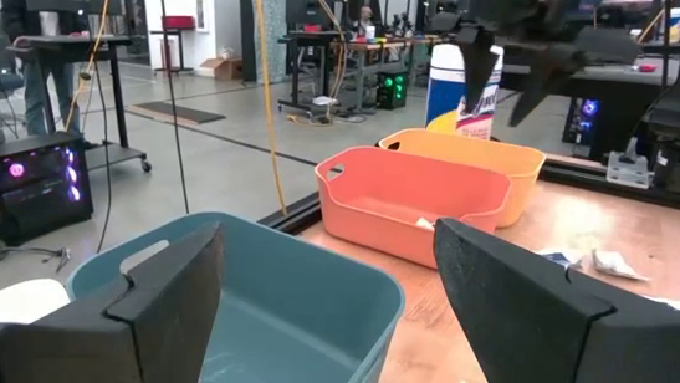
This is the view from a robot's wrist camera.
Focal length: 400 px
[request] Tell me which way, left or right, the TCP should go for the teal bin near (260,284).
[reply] Should be left.
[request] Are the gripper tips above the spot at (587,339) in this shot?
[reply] Yes.
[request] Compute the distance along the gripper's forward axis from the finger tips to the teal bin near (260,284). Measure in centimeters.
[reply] About 19.3 centimeters.
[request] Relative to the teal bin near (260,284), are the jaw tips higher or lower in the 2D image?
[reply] In the 2D image, the jaw tips appear higher than the teal bin near (260,284).
